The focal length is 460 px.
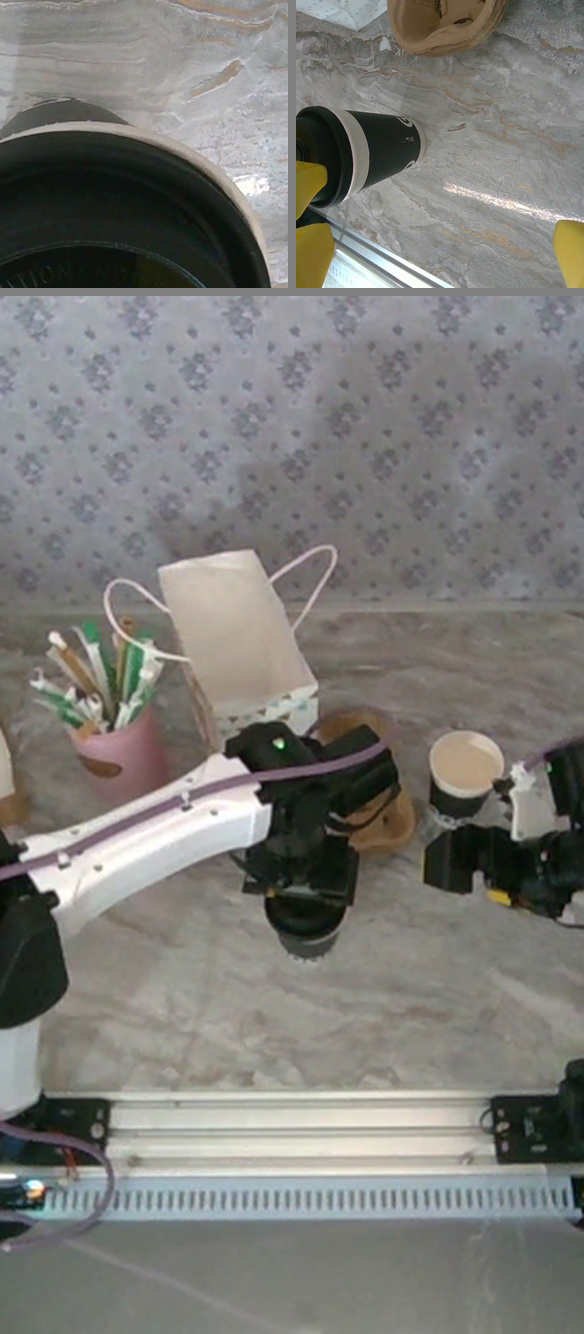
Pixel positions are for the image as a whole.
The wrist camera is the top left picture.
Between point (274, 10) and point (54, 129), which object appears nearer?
point (54, 129)

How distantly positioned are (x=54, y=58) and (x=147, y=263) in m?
0.132

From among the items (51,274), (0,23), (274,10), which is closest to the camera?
(51,274)

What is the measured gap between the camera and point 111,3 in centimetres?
19.4

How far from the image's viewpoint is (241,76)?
213mm

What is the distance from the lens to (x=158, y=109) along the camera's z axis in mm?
210

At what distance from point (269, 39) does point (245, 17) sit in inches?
0.59

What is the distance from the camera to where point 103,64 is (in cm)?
19.9

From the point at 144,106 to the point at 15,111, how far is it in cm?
5.6

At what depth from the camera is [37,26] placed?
190mm

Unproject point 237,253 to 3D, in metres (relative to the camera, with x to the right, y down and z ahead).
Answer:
(0.020, 0.023, 0.101)

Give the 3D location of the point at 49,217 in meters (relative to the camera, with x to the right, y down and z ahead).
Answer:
(-0.016, 0.013, 0.077)

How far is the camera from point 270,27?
0.210 meters

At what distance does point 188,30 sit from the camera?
20.3 cm

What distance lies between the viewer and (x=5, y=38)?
188 mm

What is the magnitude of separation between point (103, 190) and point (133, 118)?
124mm

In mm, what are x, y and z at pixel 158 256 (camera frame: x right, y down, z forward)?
(2, 19, 80)

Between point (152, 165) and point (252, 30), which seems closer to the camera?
point (152, 165)

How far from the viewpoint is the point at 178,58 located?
0.674 ft

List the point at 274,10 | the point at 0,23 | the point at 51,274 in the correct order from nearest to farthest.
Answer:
the point at 51,274
the point at 0,23
the point at 274,10

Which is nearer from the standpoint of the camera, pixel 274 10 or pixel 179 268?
pixel 179 268

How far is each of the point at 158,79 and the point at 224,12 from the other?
0.037 meters
